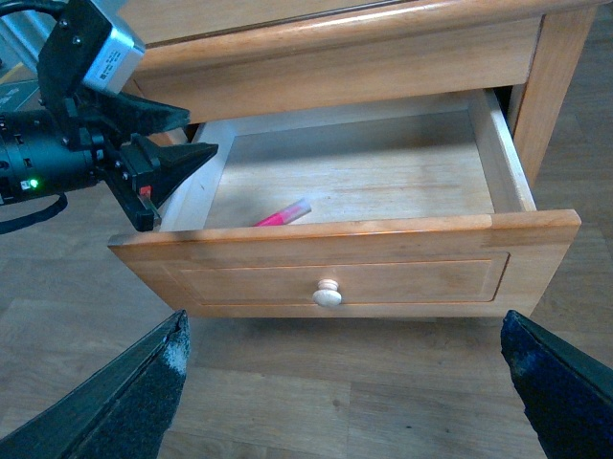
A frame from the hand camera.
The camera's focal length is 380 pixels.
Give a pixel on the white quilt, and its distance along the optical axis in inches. I don't see any white quilt in this image.
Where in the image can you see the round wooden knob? 328,295
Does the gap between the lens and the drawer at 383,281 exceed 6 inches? yep
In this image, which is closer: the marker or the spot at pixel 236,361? The marker is closest.
